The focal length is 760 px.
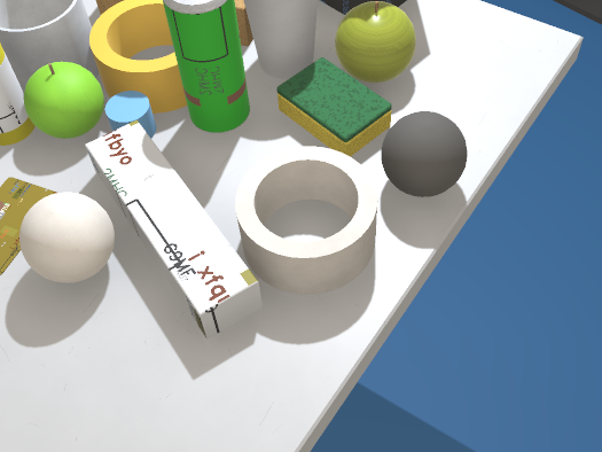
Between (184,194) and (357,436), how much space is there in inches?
27.92

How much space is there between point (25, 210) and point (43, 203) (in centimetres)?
8.9

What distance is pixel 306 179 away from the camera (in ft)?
1.96

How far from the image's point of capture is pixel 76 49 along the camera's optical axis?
676mm

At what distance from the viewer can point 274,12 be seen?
63.3cm

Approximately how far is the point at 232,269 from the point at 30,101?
23.7 cm

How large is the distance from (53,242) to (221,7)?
8.22 inches

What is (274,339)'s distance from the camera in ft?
1.78

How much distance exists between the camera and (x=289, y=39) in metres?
0.66

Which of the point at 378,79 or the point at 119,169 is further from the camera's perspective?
the point at 378,79

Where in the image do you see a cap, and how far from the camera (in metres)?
[131, 111], 0.644 metres

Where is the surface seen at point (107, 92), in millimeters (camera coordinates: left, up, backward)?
(176, 121, -697)

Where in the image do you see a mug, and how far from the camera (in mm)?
(34,8), 716 mm

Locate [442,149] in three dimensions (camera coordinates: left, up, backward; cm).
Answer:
(-10.4, 5.6, -56.3)

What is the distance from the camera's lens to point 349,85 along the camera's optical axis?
0.65 metres

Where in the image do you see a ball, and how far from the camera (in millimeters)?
[424,154], 562 millimeters

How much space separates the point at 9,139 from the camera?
0.66m

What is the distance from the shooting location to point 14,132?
661 mm
